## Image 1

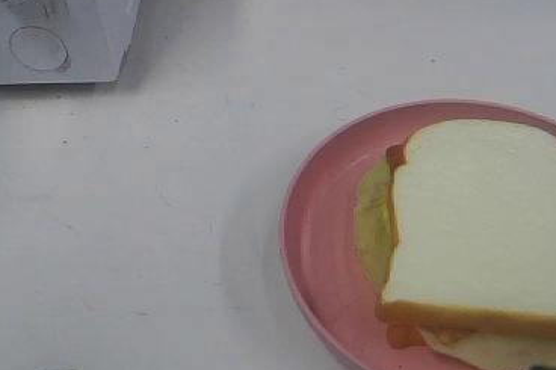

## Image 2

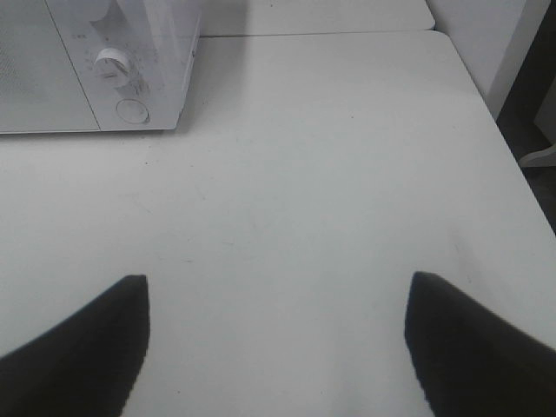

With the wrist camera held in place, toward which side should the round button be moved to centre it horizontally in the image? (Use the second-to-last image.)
right
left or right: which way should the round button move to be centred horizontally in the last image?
right
